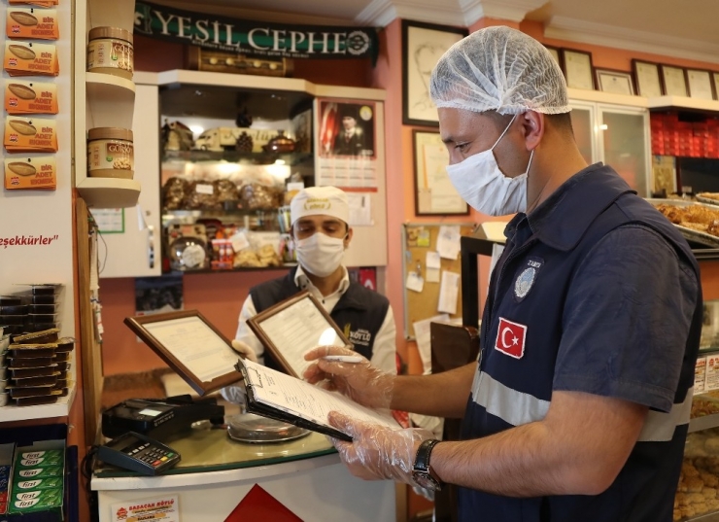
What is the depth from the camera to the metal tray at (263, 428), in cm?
171.8
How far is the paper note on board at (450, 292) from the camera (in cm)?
388.1
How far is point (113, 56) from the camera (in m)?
1.64
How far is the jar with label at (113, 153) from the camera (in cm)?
163.8
